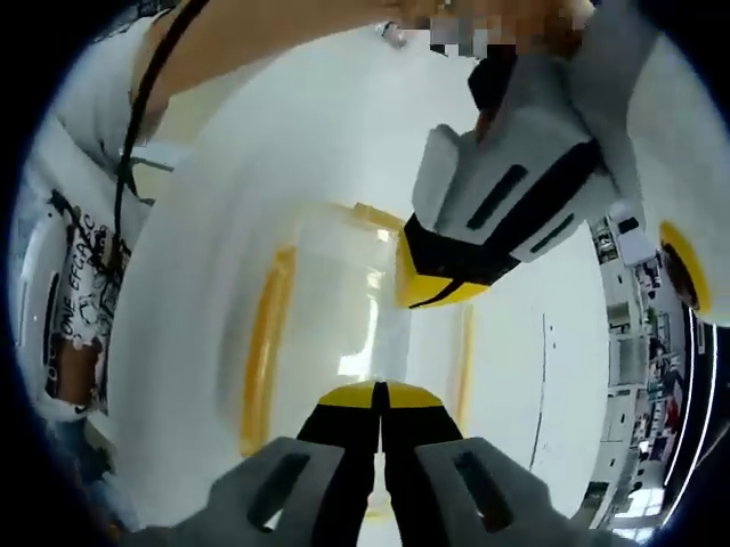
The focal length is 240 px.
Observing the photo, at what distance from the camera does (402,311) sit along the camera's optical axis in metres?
0.233

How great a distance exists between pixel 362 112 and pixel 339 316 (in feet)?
0.999

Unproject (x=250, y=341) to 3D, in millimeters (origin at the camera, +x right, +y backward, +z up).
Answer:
(-102, -168, -51)

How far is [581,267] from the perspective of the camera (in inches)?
20.69

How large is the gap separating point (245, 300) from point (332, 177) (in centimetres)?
15.8

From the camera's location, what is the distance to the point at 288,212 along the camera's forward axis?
213mm

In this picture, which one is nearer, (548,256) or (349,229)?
(349,229)

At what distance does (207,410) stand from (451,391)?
237 millimetres

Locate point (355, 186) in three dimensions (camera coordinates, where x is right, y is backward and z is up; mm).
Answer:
(-25, -254, 102)

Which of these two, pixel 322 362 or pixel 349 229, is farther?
pixel 349 229

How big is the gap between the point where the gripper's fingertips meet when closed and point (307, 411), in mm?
98

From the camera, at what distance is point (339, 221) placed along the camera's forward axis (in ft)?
0.765

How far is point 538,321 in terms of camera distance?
0.336 meters

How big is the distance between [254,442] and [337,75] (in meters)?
0.536

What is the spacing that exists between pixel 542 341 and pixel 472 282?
339 millimetres

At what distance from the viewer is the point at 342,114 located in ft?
0.938

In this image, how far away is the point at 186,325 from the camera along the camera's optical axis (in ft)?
0.482

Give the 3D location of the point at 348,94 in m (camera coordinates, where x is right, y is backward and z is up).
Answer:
(-0.049, -0.309, 0.303)

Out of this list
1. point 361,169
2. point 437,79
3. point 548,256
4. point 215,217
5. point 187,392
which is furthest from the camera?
point 437,79

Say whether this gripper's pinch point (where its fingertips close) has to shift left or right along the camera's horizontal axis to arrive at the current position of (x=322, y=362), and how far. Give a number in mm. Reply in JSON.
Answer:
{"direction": "left", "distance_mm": 58}

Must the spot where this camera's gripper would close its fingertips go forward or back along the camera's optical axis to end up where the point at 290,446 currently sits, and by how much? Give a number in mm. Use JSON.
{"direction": "back", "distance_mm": 77}

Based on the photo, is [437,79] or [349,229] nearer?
[349,229]

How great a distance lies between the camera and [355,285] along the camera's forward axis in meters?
0.221

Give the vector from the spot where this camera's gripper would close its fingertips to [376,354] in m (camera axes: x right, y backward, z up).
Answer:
(-0.012, -0.082, -0.015)

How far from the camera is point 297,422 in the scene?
16.3 centimetres

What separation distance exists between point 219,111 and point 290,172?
162 mm

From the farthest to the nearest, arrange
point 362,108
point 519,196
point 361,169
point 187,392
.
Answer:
point 362,108 > point 361,169 > point 187,392 > point 519,196
